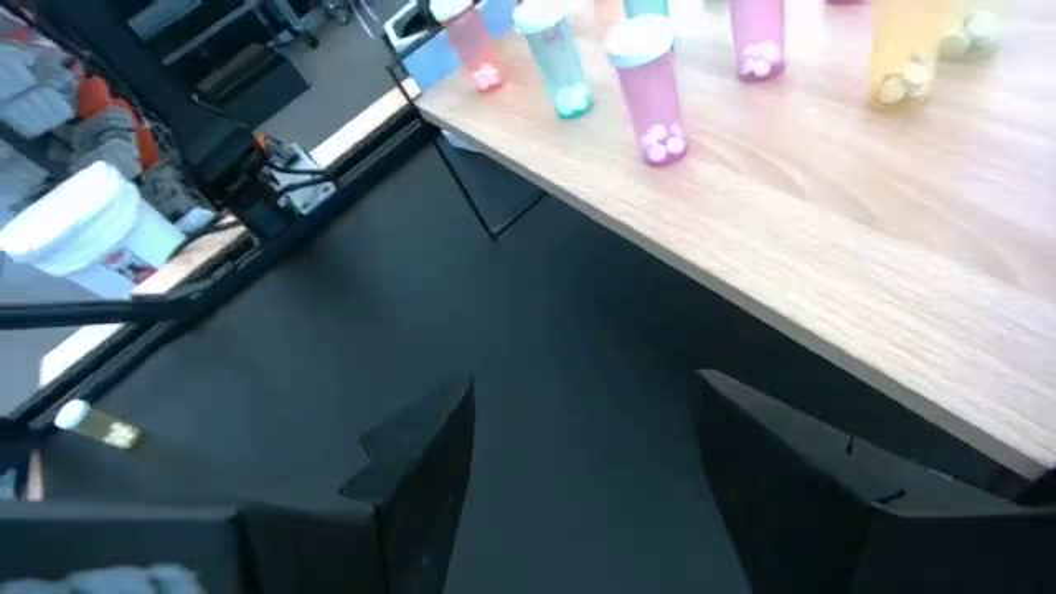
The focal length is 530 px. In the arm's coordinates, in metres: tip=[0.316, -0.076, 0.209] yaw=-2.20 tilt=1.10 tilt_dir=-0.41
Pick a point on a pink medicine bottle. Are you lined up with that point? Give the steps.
Pink medicine bottle: at (474, 40)
Where the gripper would land if lowered straight down: below the picture
Offset right in the picture ≈ -0.067 m
Offset up in the picture ≈ 0.290 m
Picture right, in the arm's axes = (cos(yaw), sin(yaw)) = (cos(-2.20), sin(-2.20)) = (-0.589, -0.808)
Picture up, in the arm's axes = (-sin(yaw), cos(yaw)) = (0.808, -0.589)
Move = offset right · picture right + offset up · picture up = -0.067 · (-0.589, -0.808) + 0.290 · (0.808, -0.589) = (0.274, -0.117) m
New position = tip + move = (0.316, -0.076) + (0.274, -0.117) = (0.590, -0.193) m
Length of the move = √(0.274² + (-0.117)²) = 0.298 m
Lined up (within 0.02 m)? 0.298 ≥ 0.02, so no
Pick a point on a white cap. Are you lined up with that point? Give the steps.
White cap: at (639, 40)
Where the gripper would land if lowered straight down: below the picture
Offset right in the picture ≈ 0.030 m
Offset up in the picture ≈ 0.164 m
Picture right, in the arm's axes = (cos(yaw), sin(yaw)) = (cos(-2.20), sin(-2.20)) = (-0.589, -0.808)
Picture up, in the arm's axes = (-sin(yaw), cos(yaw)) = (0.808, -0.589)
Move = offset right · picture right + offset up · picture up = 0.030 · (-0.589, -0.808) + 0.164 · (0.808, -0.589) = (0.115, -0.121) m
New position = tip + move = (0.316, -0.076) + (0.115, -0.121) = (0.431, -0.197) m
Length of the move = √(0.115² + (-0.121)²) = 0.167 m
Lined up (within 0.02 m)? 0.167 ≥ 0.02, so no
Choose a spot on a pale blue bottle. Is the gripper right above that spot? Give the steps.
Pale blue bottle: at (548, 43)
Where the gripper would land if lowered straight down: below the picture
Offset right in the picture ≈ -0.013 m
Offset up in the picture ≈ 0.220 m
Picture right, in the arm's axes = (cos(yaw), sin(yaw)) = (cos(-2.20), sin(-2.20)) = (-0.589, -0.808)
Picture up, in the arm's axes = (-sin(yaw), cos(yaw)) = (0.808, -0.589)
Move = offset right · picture right + offset up · picture up = -0.013 · (-0.589, -0.808) + 0.220 · (0.808, -0.589) = (0.185, -0.119) m
New position = tip + move = (0.316, -0.076) + (0.185, -0.119) = (0.501, -0.195) m
Length of the move = √(0.185² + (-0.119)²) = 0.220 m
Lined up (within 0.02 m)? 0.220 ≥ 0.02, so no
